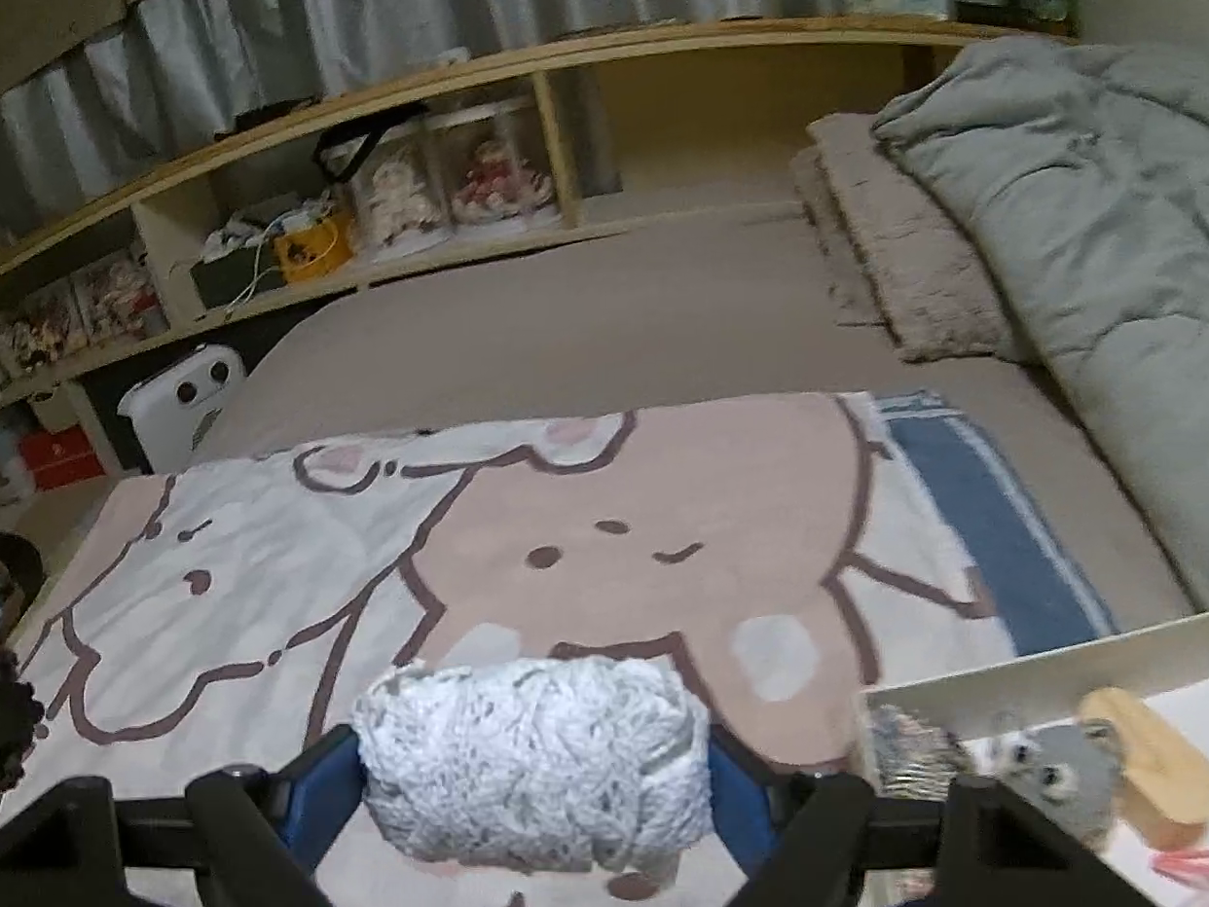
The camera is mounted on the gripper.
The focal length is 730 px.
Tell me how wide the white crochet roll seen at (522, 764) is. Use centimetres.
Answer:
3.8 cm
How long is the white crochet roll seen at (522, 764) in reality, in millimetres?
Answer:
60 mm
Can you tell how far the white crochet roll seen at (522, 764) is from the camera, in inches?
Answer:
4.6 in
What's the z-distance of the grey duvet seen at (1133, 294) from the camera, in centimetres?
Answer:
39.8 cm
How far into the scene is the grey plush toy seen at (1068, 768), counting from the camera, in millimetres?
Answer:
216 mm
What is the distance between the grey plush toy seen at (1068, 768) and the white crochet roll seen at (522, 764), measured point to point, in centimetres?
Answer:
23.4 cm
